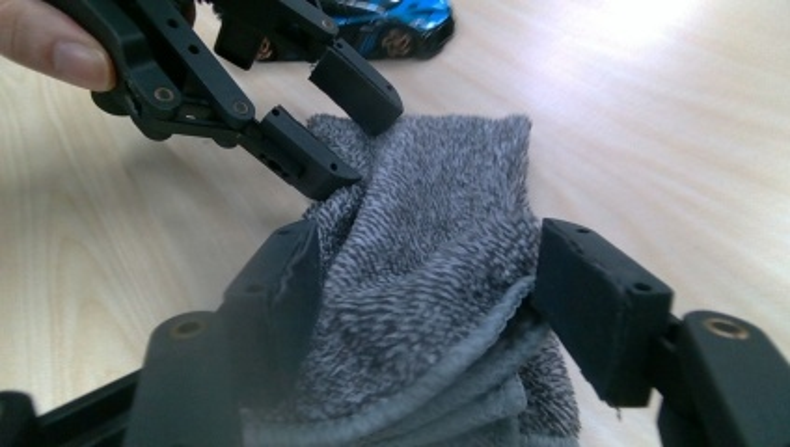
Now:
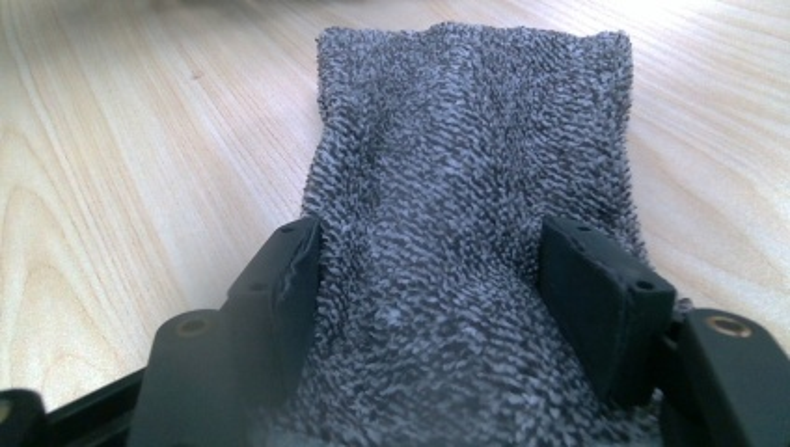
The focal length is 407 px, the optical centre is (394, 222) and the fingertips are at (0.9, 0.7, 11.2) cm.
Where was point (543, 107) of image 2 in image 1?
[464, 169]
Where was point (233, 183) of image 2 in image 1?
[239, 233]
